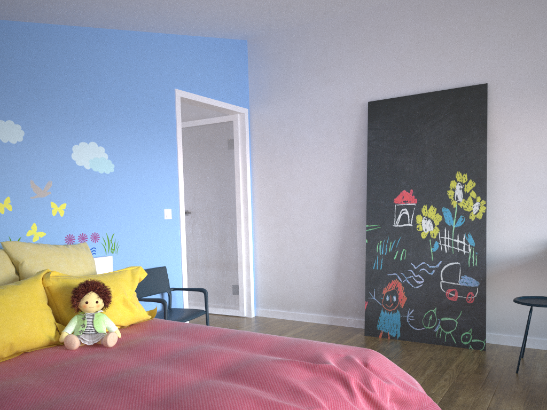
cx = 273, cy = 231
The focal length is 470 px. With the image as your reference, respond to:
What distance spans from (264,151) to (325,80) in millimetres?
911

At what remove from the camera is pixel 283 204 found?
4.67 metres

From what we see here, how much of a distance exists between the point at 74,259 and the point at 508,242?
3.08 metres

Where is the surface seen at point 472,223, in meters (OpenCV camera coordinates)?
(1.52, -0.05, 3.61)

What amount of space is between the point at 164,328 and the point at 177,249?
1422 millimetres

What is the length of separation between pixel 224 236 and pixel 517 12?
321cm

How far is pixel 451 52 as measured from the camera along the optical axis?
3757mm

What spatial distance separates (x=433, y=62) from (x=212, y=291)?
120 inches

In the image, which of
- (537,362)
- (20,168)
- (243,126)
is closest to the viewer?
(20,168)

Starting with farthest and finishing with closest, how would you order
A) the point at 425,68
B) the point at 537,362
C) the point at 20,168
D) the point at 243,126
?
the point at 243,126
the point at 425,68
the point at 537,362
the point at 20,168

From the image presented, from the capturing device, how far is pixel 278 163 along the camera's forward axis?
4.68 m

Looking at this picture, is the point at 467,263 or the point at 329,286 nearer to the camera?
the point at 467,263

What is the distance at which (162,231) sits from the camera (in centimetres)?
382

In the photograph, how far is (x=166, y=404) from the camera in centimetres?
157

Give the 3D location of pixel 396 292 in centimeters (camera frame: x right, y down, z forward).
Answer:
(101, 51, 391)

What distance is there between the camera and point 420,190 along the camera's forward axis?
12.6 ft

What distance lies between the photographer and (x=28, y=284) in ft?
7.46

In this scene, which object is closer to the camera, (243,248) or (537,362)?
(537,362)

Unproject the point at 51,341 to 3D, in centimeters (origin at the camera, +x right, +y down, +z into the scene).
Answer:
(-105, 52, 224)

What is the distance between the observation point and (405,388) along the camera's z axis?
1.99 m

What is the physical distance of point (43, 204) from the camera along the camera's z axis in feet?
9.74

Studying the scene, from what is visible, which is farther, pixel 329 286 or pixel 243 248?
pixel 243 248

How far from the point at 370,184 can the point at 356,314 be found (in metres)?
1.18
